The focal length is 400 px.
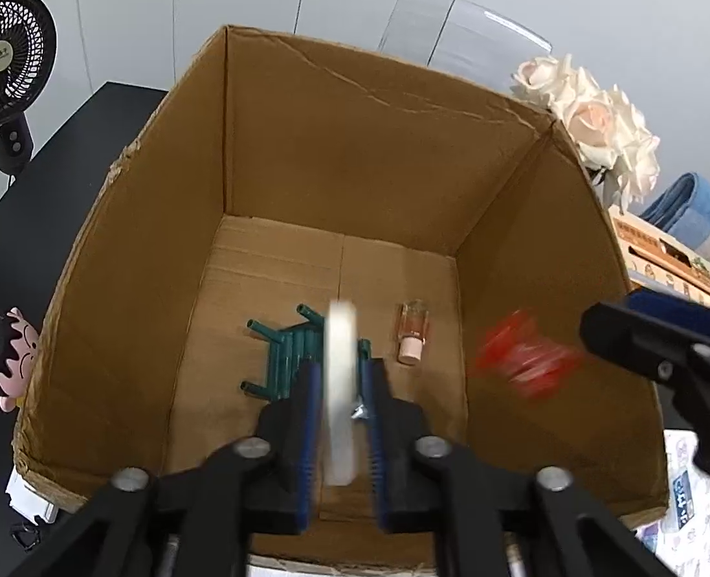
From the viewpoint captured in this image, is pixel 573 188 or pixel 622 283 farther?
pixel 573 188

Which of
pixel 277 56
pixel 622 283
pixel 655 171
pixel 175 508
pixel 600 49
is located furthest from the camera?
pixel 600 49

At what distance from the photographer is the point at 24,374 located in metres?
0.21

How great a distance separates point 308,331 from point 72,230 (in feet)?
0.95

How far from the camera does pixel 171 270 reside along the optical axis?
0.815 ft

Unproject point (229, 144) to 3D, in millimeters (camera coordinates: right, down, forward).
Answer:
(-108, -124, 315)

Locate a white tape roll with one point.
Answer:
(340, 390)

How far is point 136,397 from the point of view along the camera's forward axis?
0.20m

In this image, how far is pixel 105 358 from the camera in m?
0.16

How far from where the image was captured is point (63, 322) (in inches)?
4.57

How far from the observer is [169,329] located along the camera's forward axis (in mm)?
265

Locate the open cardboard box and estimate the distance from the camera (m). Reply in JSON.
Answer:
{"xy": [350, 144], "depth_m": 0.313}

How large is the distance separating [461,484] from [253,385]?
25.8 cm

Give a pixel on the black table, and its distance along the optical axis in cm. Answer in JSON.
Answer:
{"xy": [85, 150], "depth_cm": 40.8}

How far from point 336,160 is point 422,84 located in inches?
4.10

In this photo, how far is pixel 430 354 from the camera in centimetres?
37.2

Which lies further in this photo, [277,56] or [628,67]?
[628,67]

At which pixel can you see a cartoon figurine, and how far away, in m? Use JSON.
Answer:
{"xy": [7, 351], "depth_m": 0.195}

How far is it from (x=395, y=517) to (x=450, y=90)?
0.907 ft

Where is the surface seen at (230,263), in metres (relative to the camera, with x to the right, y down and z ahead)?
(-0.120, -0.023, 0.369)

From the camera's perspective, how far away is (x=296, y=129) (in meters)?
0.30
